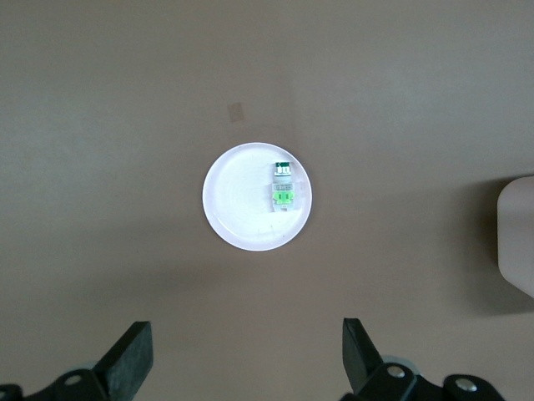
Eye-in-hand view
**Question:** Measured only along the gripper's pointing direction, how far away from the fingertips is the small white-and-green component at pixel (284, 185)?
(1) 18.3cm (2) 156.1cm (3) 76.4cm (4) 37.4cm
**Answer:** 4

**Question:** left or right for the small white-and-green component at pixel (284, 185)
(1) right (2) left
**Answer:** 1

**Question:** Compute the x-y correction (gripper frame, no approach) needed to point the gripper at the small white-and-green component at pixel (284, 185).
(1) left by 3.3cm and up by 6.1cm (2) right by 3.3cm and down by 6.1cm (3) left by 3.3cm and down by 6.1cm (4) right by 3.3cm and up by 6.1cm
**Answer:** 4

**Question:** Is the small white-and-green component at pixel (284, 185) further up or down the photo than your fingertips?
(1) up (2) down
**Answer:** 1

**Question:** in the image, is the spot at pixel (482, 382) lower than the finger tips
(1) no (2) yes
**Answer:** 2

